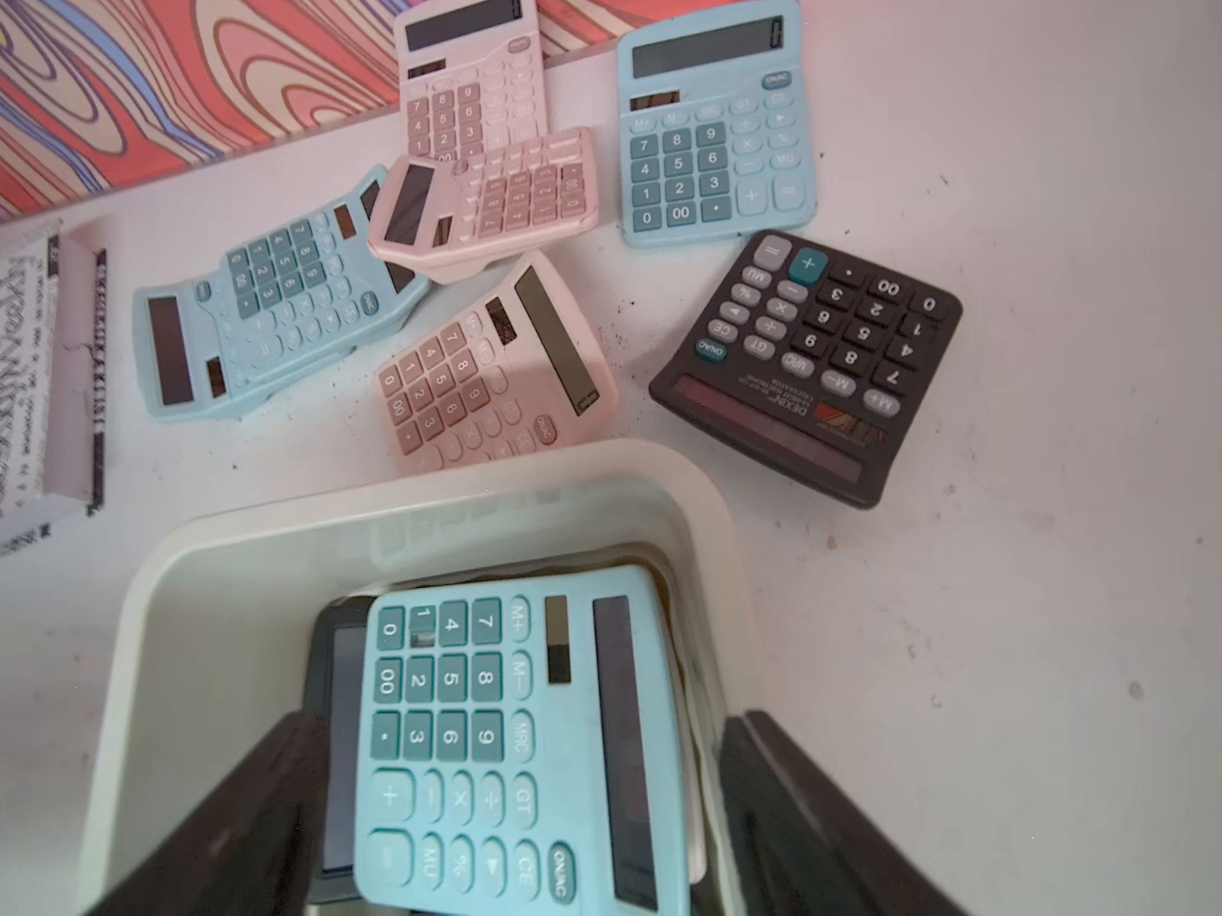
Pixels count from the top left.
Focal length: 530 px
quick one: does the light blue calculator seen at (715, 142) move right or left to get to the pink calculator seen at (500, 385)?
Left
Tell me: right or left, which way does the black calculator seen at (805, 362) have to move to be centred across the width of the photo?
Left
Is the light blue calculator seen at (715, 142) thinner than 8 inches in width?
Yes
